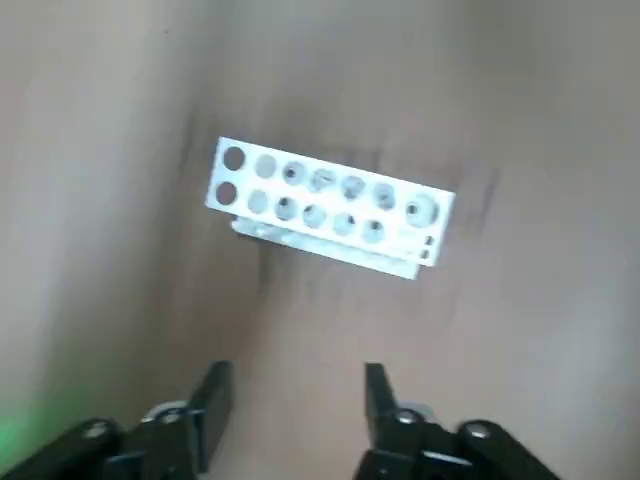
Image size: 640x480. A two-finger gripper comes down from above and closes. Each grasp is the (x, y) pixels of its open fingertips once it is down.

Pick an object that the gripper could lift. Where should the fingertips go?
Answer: [[316, 243], [338, 156]]

